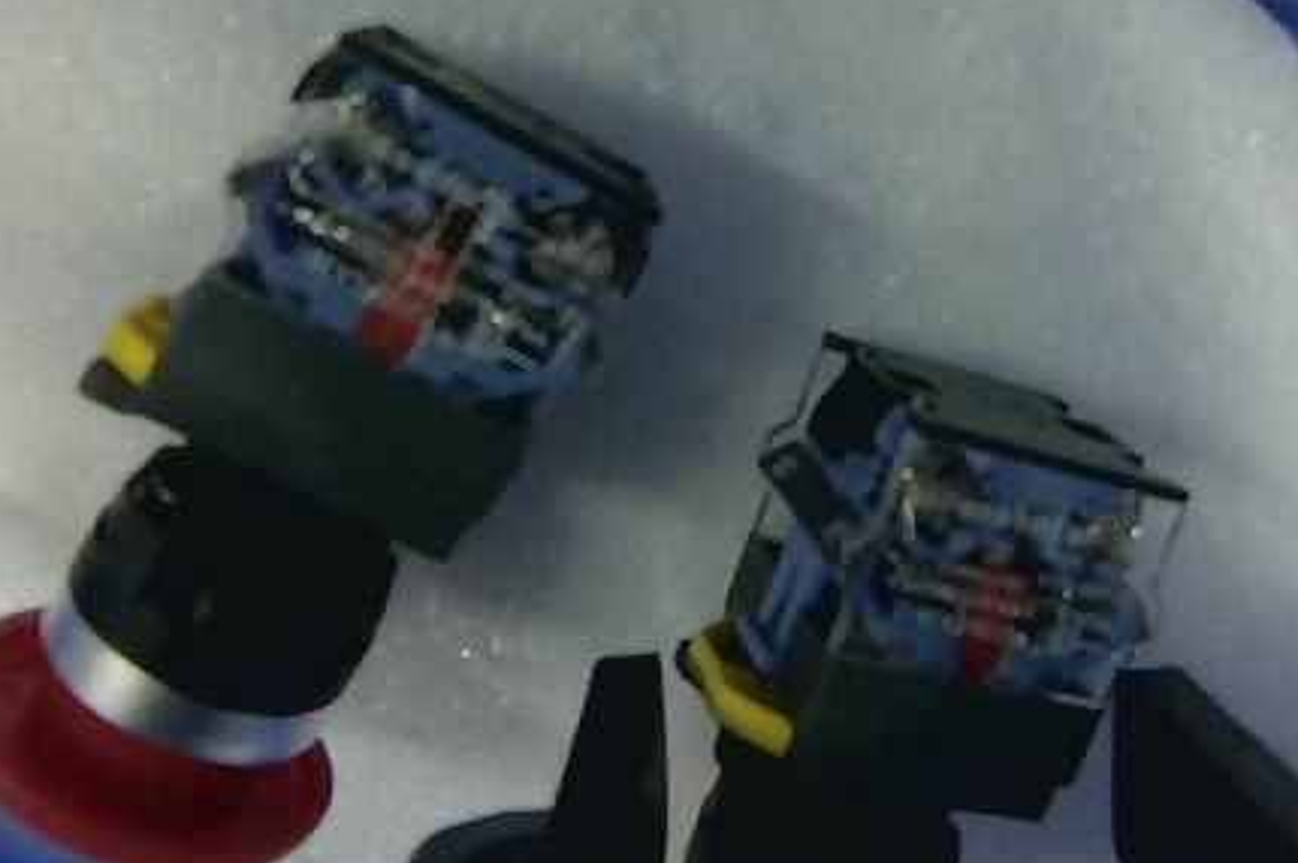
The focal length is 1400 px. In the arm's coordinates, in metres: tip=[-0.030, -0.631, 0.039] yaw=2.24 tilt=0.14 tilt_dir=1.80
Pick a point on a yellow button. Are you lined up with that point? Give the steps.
Yellow button: at (741, 692)
Where the gripper would land: (889, 733)
Error right in the image ≈ -0.018 m
Error up in the image ≈ 0.013 m
Image right, in the arm's axes = (cos(yaw), sin(yaw)) = (cos(2.24), sin(2.24)) = (-0.620, 0.784)
Image up, in the arm's axes = (-sin(yaw), cos(yaw)) = (-0.784, -0.620)
Move = error right · image right + error up · image up = -0.018 · (-0.620, 0.784) + 0.013 · (-0.784, -0.620) = (0.001, -0.022) m
Target = tip + move = (-0.030, -0.631) + (0.001, -0.022) = (-0.029, -0.653) m
Distance to move = √(0.001² + (-0.022)²) = 0.022 m
Lined up (within 0.02 m)? 0.022 ≥ 0.02, so no
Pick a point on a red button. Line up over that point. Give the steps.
Red button: at (366, 411)
Where the gripper would land: (889, 733)
Error right in the image ≈ -0.052 m
Error up in the image ≈ 0.046 m
Image right, in the arm's axes = (cos(yaw), sin(yaw)) = (cos(2.24), sin(2.24)) = (-0.620, 0.784)
Image up, in the arm's axes = (-sin(yaw), cos(yaw)) = (-0.784, -0.620)
Move = error right · image right + error up · image up = -0.052 · (-0.620, 0.784) + 0.046 · (-0.784, -0.620) = (-0.004, -0.069) m
Target = tip + move = (-0.030, -0.631) + (-0.004, -0.069) = (-0.034, -0.700) m
Distance to move = √((-0.004)² + (-0.069)²) = 0.069 m
Lined up already (within 0.02 m)? 0.069 ≥ 0.02, so no
